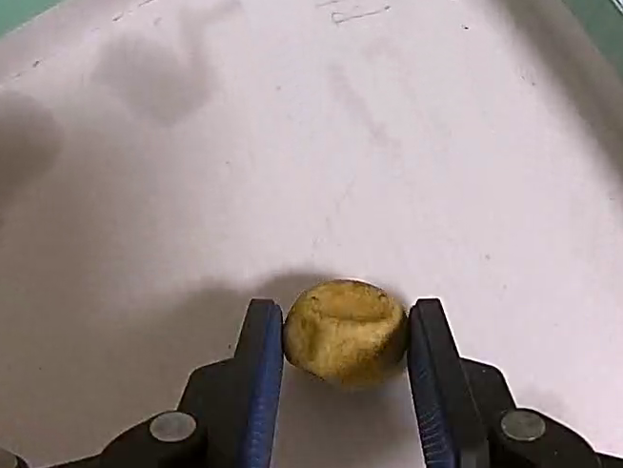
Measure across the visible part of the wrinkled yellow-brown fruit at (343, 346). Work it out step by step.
Physical size ≈ 2.2 cm
Edges: (339, 386), (351, 280)
Size in the image = √((351 − 339)² + (386 − 280)²) = 107 px
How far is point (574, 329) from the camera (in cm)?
12.8
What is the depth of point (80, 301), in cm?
14.4
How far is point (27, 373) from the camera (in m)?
0.138
